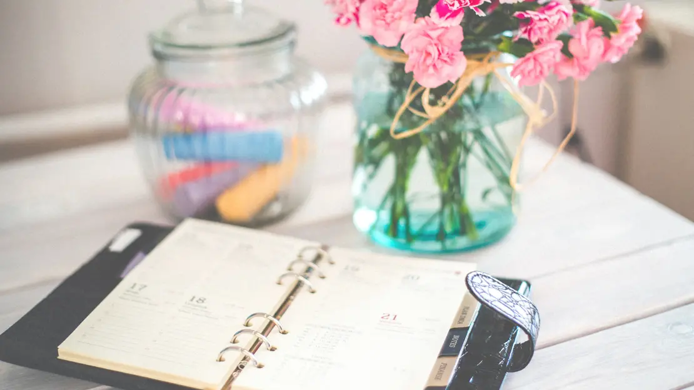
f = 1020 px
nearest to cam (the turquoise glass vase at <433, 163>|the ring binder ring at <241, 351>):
The ring binder ring
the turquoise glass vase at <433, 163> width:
13.0 cm
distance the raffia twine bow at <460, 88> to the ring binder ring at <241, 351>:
21.0 cm
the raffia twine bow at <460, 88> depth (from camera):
63.5 cm
